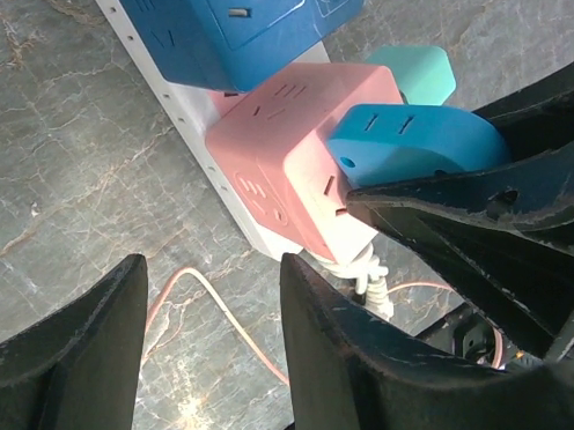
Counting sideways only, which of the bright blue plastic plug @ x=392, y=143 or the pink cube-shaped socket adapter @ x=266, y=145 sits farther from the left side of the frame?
The bright blue plastic plug
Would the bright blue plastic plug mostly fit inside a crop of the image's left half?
No
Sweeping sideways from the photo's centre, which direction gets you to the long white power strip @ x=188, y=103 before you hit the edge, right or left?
Left
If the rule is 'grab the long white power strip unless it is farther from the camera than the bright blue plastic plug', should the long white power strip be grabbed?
No
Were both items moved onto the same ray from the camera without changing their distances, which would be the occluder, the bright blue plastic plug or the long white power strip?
The bright blue plastic plug
